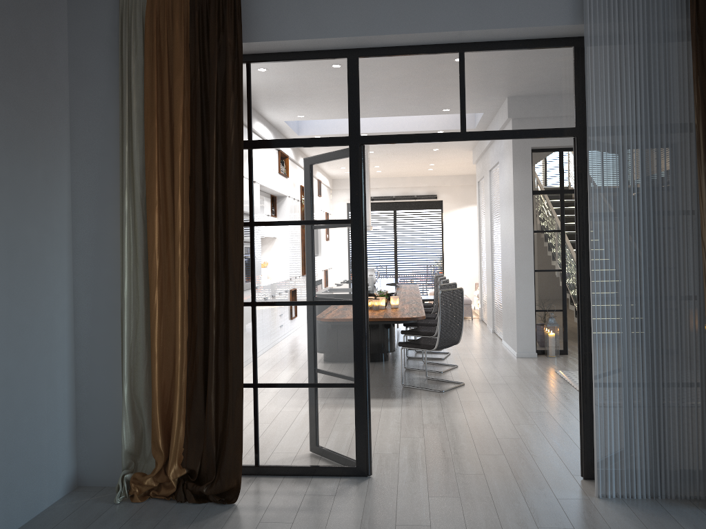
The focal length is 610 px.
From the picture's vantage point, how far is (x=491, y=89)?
3.78 meters

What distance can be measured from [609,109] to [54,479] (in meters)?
3.85

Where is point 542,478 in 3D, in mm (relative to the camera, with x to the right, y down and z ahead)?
(1165, 1416, 3761)

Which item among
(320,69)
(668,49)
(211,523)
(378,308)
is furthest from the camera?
(378,308)

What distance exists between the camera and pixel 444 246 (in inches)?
639

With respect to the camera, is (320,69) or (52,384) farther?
(320,69)

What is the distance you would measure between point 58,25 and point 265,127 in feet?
4.50

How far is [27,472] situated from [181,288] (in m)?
1.27

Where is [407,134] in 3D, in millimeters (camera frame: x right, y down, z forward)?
(338, -712, 3819)

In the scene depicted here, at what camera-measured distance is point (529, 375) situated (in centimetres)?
674

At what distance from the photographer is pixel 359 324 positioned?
3847 mm

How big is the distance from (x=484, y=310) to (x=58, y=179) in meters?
9.05

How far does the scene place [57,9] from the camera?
146 inches

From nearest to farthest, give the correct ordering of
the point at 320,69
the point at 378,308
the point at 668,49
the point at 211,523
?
the point at 211,523, the point at 668,49, the point at 320,69, the point at 378,308

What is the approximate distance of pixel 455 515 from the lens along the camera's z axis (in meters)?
3.26

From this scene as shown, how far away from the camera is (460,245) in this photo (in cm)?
1620

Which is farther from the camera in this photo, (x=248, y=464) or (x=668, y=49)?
(x=248, y=464)

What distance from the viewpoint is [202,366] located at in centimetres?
360

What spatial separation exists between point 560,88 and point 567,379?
12.2ft

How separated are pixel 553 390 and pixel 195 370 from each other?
3827mm

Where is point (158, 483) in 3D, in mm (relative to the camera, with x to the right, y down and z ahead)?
(-1140, 1384, 3589)

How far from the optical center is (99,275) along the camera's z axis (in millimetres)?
3789

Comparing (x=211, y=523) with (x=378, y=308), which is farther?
(x=378, y=308)
